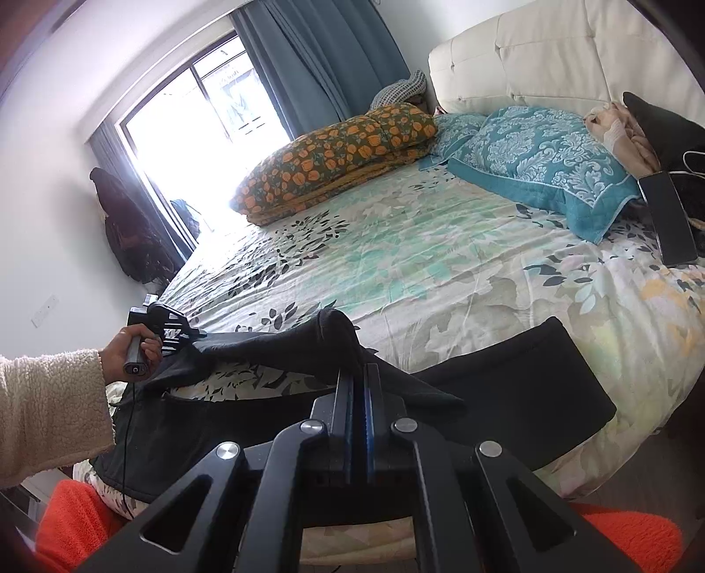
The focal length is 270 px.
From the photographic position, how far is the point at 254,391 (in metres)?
0.361

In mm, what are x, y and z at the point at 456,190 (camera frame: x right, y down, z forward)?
(272, -307, 658)

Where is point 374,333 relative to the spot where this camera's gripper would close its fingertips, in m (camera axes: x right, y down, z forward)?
(0.024, 0.004, 0.235)

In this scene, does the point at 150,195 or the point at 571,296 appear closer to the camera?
the point at 571,296

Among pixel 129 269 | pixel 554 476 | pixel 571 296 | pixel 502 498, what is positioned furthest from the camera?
pixel 129 269

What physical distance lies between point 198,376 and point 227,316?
0.665 ft

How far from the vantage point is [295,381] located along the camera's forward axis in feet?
1.146

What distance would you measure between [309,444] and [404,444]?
0.028 metres

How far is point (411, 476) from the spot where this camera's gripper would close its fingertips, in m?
0.069

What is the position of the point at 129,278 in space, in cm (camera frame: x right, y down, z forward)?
(-233.8, -26.1, 206.1)

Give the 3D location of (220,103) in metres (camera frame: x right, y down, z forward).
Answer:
(-1.517, -2.228, 2.119)

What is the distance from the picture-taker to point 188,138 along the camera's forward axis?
2.248 metres

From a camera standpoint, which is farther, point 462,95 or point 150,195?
point 150,195

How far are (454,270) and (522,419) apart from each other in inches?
10.33

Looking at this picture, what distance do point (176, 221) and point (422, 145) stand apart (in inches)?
113.10

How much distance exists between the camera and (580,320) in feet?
0.730

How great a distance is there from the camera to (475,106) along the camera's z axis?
2.930 ft

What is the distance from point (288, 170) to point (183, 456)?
1046 millimetres

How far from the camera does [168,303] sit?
96.9 cm

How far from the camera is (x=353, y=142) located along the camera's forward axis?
0.955 m

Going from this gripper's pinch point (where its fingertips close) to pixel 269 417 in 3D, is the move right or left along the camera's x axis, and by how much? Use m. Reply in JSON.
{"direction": "left", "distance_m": 0.110}

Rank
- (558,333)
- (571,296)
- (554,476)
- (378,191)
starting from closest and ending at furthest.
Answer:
(554,476) < (558,333) < (571,296) < (378,191)

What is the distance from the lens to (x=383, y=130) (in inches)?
36.57

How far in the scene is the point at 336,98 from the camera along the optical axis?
5.953 ft

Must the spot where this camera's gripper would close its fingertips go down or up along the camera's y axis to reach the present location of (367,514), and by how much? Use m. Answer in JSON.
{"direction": "down", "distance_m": 0.145}

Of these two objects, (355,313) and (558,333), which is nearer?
(558,333)

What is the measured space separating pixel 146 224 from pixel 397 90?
2.587 metres
